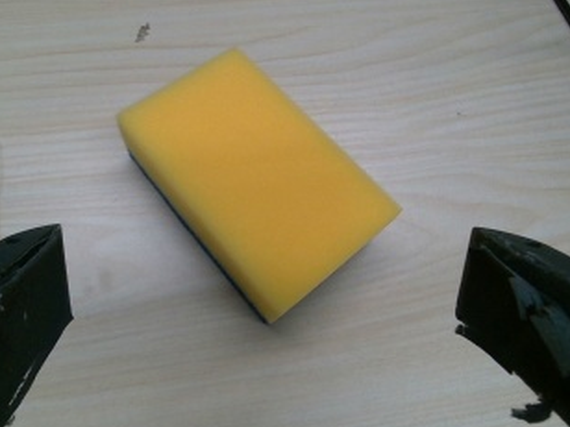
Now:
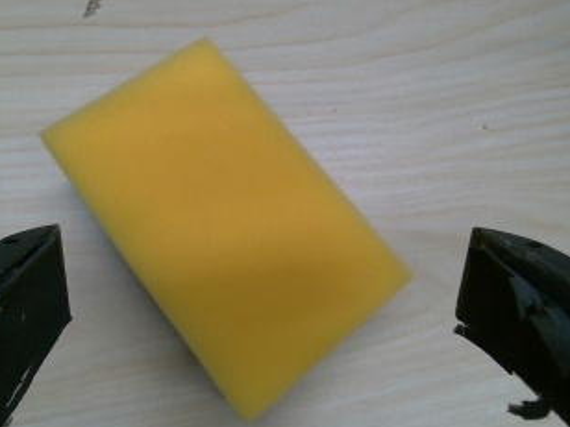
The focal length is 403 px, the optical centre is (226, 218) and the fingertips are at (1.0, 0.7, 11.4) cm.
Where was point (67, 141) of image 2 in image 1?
[135, 119]
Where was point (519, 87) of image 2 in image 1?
[484, 84]
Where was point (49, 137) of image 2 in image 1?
[121, 116]
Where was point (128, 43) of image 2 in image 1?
[171, 60]
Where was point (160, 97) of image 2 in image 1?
[203, 87]
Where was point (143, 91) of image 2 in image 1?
[191, 84]
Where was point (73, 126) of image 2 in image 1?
[139, 108]
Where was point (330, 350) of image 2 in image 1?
[341, 261]
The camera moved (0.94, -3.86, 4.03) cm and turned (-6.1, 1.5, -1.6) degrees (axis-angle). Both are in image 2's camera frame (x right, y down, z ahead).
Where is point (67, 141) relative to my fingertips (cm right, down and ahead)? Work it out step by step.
In image 1: (135, 119)
Lens distortion: small
With the camera's turn undone = (135, 119) rotated by (6.1, -1.5, 1.6) degrees = (124, 69)
Shift in y = 69 - 141 = -72 px
Pixels from centre = 69 - 218 = -149 px
Depth = (focal length · move down - pixels from centre · move ahead) / shift = (403 · (-3.86) - (-149) · 4.03) / (-72) = (-1555.58 - (-600.47)) / (-72) = -955.11 / (-72) = 13.3 cm
Right of the camera = (x - centre x) · depth / focal length = (67 - 226) · 13.3 / 403 = -5.2 cm
Down from the camera = (y - centre y) · depth / focal length = (141 - 218) · 13.3 / 403 = -2.5 cm
From the fingertips = (right, down, depth) - fingertips = (-5.2, -2.5, 13.3) - (1.0, 0.7, 11.4) = (-6.2, -3.2, 1.9) cm
Would the fingertips close on that exact spot? no
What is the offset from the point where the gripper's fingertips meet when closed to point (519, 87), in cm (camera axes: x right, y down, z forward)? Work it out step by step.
In image 1: (484, 84)
Lens distortion: small
With the camera's turn undone = (484, 84) rotated by (6.1, -1.5, 1.6) degrees = (484, 45)
Shift in y = 45 - 87 = -42 px
Pixels from centre = 45 - 218 = -173 px
Depth = (focal length · move down - pixels from centre · move ahead) / shift = (403 · (-3.86) - (-173) · 4.03) / (-42) = (-1555.58 - (-697.19)) / (-42) = -858.39 / (-42) = 20.4 cm
Right of the camera ≈ 15.0 cm
Down from the camera ≈ -6.7 cm
From the fingertips = (right, down, depth) - fingertips = (15.0, -6.7, 20.4) - (1.0, 0.7, 11.4) = (14.0, -7.4, 9.0) cm
Would the fingertips close on that exact spot? no
